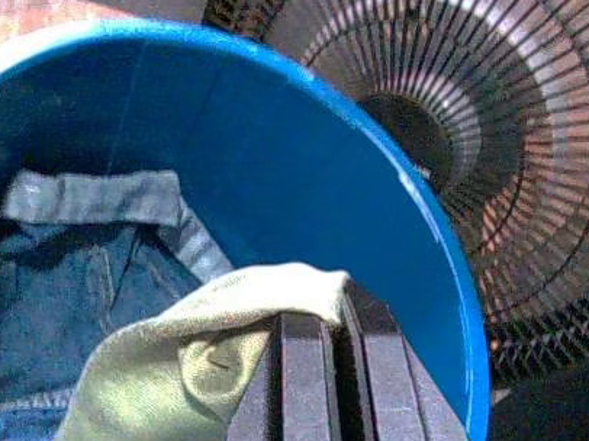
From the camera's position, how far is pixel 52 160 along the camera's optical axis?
1.218 ft

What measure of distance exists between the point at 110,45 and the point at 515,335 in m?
0.311

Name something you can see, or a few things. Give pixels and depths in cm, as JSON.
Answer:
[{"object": "denim garment", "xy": [68, 301], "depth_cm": 36.9}, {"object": "olive-green cloth", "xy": [161, 440], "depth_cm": 11.9}]

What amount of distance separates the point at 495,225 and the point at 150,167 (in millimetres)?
242

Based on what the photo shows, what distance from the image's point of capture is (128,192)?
1.314 ft

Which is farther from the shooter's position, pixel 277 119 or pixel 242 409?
pixel 277 119

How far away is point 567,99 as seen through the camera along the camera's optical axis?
1.111 feet

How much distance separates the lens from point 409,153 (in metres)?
0.422

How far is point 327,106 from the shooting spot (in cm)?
35.6

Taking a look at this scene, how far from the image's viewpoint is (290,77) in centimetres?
35.3

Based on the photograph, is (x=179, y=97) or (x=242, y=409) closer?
(x=242, y=409)

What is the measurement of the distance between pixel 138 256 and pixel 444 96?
0.236m

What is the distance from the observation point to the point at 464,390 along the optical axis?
0.314 meters

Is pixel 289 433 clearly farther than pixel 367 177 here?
No

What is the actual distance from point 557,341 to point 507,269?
55 millimetres

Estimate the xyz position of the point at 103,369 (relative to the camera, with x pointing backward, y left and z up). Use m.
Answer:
(-0.116, 0.038, -0.030)

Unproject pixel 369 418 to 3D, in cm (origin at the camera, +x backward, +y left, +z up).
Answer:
(-7.5, -0.9, -2.5)

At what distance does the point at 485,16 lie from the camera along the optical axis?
13.57 inches
